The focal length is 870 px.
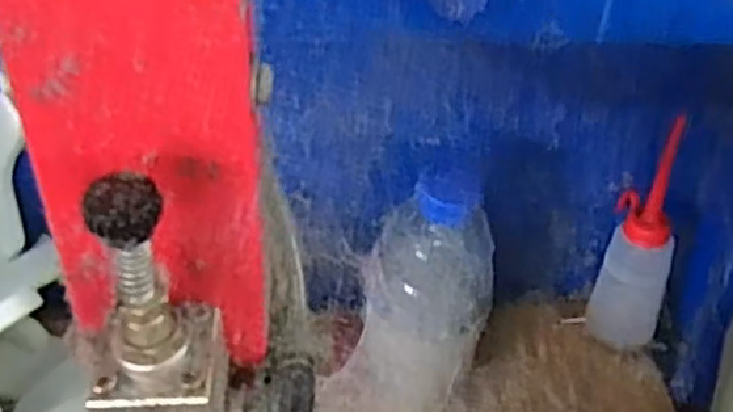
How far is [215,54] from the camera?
0.21 m

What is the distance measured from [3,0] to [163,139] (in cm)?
5.1

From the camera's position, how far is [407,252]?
553mm

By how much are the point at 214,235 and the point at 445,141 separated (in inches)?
14.57

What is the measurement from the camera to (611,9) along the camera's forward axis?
16.63 inches

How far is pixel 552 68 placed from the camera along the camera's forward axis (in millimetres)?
569

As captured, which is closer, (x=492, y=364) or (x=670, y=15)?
(x=670, y=15)

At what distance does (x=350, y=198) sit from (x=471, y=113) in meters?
0.11

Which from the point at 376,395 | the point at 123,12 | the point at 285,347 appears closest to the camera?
the point at 123,12

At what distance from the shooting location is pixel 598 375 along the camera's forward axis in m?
0.65

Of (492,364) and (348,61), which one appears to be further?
(492,364)

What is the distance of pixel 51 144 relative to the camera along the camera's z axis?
224 millimetres

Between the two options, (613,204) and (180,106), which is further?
(613,204)

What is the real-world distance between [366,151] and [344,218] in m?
0.06

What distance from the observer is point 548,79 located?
1.885ft

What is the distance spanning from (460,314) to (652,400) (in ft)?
0.57

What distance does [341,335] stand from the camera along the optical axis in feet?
2.15

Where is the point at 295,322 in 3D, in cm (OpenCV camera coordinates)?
(-2.4, 3.9, 29.5)

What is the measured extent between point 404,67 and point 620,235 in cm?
20.4

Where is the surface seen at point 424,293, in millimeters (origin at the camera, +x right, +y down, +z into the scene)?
(37, 56, 558)

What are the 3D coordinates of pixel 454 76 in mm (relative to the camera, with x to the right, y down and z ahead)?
(58, -85, 571)

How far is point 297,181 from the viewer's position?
0.62 meters

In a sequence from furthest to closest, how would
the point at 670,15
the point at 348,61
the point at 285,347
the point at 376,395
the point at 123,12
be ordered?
the point at 376,395
the point at 348,61
the point at 670,15
the point at 285,347
the point at 123,12
